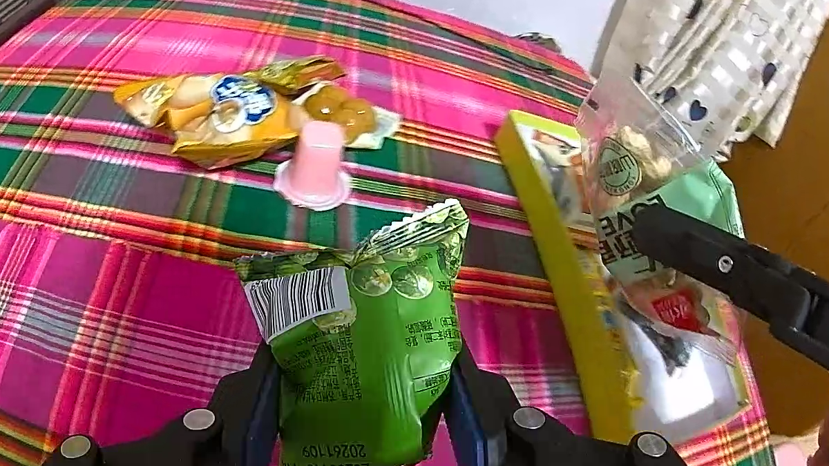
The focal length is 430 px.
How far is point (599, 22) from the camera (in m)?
0.70
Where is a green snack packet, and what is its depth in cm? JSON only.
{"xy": [363, 333], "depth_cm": 9.3}
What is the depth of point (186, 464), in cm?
6.3
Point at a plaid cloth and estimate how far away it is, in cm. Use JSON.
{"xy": [33, 283], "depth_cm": 17.2}
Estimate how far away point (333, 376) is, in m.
0.09
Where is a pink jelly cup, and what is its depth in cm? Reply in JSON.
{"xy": [313, 180], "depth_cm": 24.4}
